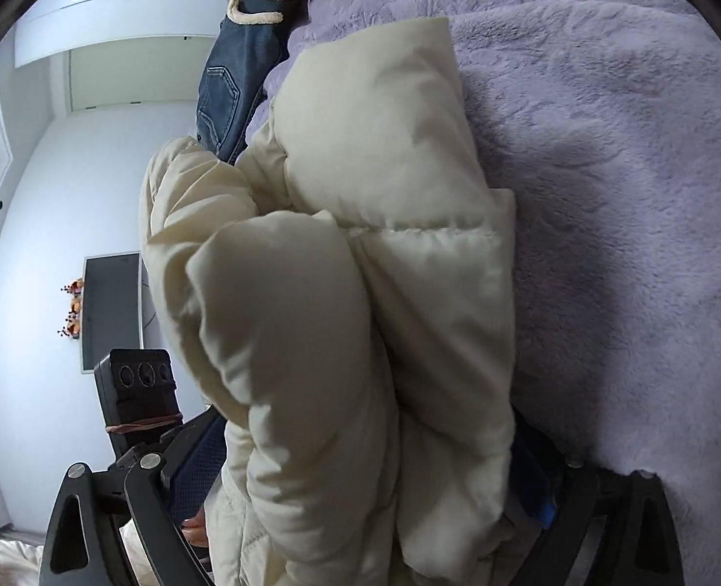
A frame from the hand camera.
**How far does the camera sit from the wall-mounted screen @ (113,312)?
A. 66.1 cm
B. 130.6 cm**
B

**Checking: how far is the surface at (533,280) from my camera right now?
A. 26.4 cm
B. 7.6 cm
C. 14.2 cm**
B

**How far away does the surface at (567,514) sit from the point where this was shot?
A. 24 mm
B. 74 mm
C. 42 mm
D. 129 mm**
C

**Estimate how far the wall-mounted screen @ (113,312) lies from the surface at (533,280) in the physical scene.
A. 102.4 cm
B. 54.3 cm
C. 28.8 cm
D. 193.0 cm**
D

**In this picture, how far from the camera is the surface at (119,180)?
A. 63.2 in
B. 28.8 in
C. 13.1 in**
A

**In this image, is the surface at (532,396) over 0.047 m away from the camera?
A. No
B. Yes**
B

